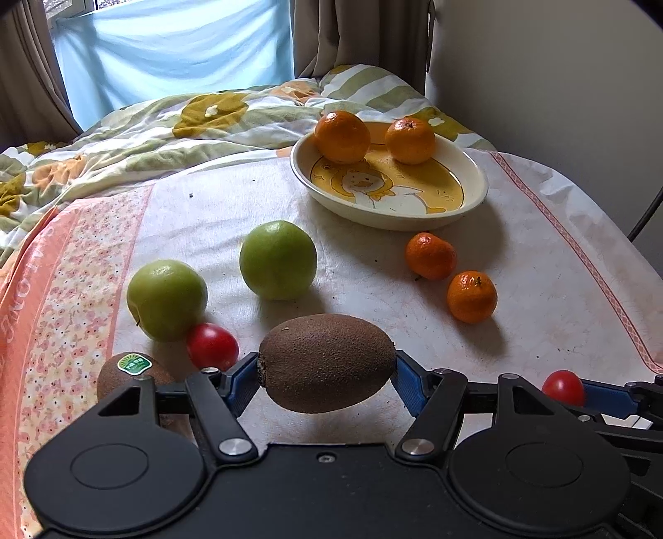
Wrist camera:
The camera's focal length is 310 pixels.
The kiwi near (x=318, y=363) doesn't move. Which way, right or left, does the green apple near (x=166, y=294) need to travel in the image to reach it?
right

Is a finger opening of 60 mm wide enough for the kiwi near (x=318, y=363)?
yes

